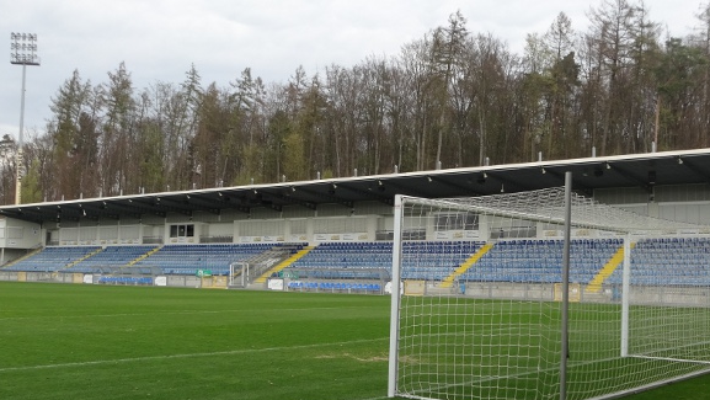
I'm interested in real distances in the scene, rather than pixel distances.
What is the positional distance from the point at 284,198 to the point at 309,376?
39.6 meters

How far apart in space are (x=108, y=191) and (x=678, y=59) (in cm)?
5343

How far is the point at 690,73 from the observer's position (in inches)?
1829

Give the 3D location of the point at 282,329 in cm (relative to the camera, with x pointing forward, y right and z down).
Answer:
(1626, -165, 295)

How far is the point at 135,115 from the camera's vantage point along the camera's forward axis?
70.9 meters

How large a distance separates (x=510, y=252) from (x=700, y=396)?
79.5 feet

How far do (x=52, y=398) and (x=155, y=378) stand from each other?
5.25 feet

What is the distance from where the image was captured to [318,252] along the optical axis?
4612 cm

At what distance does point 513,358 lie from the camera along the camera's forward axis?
37.3 feet

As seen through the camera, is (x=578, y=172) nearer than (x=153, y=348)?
No

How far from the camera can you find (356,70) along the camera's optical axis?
193ft

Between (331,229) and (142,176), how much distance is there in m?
28.3

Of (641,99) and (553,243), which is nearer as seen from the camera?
(553,243)

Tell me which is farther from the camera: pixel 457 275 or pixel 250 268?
pixel 250 268

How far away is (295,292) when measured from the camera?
38.0 m

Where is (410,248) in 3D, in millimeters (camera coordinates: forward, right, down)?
(40197, 3122, 2707)

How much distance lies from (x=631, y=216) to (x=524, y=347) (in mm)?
3692

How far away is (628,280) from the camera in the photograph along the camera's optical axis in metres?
11.3

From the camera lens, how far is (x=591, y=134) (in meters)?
49.8

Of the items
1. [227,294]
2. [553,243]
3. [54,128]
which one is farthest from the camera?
[54,128]

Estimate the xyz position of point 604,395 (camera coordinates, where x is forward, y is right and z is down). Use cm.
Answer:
(809, 287, 225)

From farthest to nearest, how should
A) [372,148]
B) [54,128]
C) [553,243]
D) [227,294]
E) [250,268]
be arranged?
[54,128] → [372,148] → [250,268] → [227,294] → [553,243]

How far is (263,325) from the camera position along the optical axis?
1710cm
